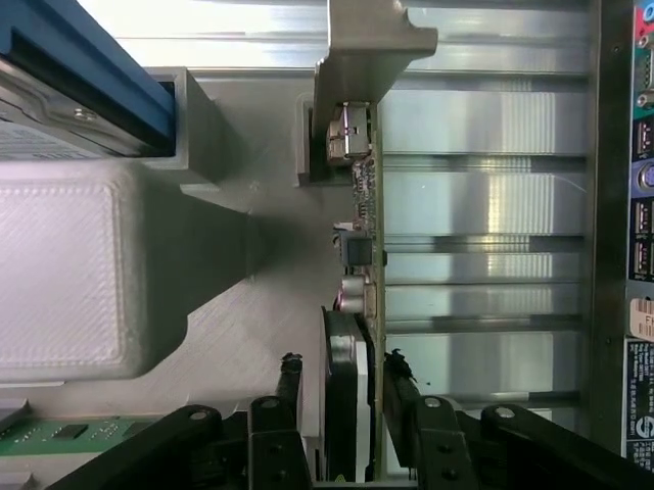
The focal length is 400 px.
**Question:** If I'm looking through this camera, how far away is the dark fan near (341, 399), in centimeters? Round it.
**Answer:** 12 cm

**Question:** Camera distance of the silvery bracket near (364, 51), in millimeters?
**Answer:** 70 mm

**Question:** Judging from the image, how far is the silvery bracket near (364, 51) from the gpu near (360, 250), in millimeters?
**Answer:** 58 mm

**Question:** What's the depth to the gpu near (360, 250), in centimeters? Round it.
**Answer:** 12 cm

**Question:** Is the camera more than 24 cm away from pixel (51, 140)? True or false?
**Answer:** false

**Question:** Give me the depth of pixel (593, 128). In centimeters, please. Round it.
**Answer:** 18 cm

